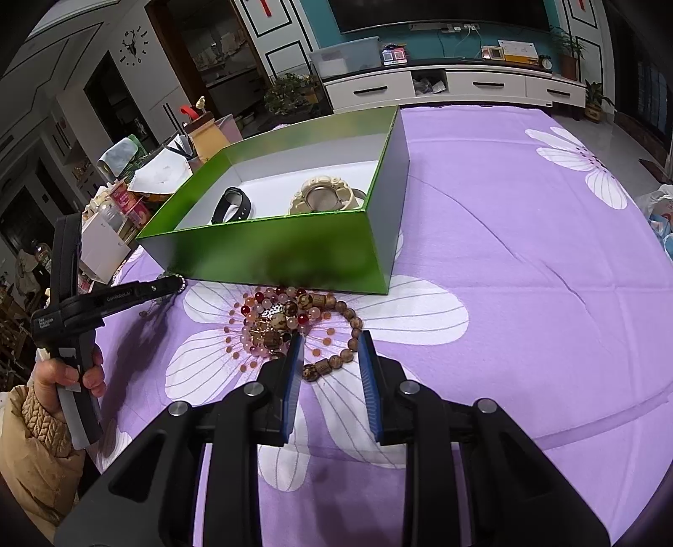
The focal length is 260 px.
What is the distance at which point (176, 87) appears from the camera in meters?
1.750

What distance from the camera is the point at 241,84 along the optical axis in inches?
106.41

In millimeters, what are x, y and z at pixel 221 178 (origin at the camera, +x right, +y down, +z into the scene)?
(-172, -147, 356)

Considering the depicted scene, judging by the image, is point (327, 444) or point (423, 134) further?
point (423, 134)

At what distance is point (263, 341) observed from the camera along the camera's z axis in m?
0.178

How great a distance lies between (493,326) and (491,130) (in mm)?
329

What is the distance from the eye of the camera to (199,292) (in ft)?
0.818

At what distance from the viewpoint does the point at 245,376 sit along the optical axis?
0.558 feet

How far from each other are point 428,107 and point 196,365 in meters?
0.558

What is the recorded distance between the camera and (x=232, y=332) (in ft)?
0.658

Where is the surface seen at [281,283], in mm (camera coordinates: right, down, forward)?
(-43, 8, 210)

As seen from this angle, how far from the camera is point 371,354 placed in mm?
101

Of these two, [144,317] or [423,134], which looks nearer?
[144,317]

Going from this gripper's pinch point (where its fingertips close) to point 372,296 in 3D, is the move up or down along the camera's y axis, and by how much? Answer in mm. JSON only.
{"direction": "up", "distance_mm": 20}

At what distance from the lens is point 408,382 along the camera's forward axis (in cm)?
7.9

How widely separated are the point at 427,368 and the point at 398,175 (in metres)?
0.160

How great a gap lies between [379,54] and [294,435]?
1.924 meters

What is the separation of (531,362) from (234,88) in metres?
3.801

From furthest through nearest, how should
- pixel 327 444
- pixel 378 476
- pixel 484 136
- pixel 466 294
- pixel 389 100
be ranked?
pixel 389 100 → pixel 484 136 → pixel 466 294 → pixel 327 444 → pixel 378 476

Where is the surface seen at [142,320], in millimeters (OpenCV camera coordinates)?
(-237, 59, 255)

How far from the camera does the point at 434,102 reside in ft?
4.561

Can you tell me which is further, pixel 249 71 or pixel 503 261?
pixel 249 71

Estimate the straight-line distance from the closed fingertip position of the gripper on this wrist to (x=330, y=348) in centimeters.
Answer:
4.0

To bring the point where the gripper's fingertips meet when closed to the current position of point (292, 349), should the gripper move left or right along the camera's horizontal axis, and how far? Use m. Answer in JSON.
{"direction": "left", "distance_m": 0.018}

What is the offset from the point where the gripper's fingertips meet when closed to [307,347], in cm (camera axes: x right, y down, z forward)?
(-1.9, 1.4, 4.4)

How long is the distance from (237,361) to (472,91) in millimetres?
1945

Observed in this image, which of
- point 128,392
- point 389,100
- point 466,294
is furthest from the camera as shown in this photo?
point 389,100
